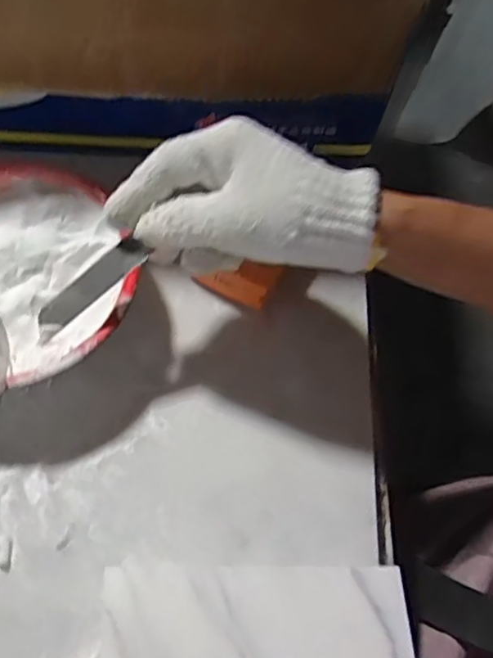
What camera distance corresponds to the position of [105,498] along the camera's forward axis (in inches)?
13.60

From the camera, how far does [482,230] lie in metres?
0.327

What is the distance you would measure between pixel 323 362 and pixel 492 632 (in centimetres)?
18.2

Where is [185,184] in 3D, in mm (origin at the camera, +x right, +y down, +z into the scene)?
(-35, -77, 327)

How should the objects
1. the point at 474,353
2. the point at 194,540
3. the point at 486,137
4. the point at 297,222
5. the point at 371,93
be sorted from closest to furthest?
the point at 297,222 < the point at 194,540 < the point at 371,93 < the point at 474,353 < the point at 486,137

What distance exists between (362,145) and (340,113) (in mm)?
38

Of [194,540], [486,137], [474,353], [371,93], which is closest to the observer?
[194,540]

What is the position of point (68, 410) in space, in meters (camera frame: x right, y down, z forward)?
(-0.114, 0.052, 0.369)

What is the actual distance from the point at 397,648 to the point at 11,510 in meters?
0.219

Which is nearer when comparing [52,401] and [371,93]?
[52,401]

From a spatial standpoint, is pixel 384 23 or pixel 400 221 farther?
pixel 384 23

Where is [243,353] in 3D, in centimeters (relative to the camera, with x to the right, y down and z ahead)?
(-0.4, 1.7, 40.8)

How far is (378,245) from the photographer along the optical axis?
1.032 feet

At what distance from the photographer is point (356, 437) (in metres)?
0.386

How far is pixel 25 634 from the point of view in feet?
0.996

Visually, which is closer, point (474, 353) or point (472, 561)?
point (472, 561)

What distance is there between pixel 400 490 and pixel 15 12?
1.578 feet

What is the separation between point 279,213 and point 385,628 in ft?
0.697

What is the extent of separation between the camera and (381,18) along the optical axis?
0.382m

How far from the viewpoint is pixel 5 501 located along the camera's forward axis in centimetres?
33.7

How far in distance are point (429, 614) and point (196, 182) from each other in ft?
1.001

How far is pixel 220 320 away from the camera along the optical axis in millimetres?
415

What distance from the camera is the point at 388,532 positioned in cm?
37.6
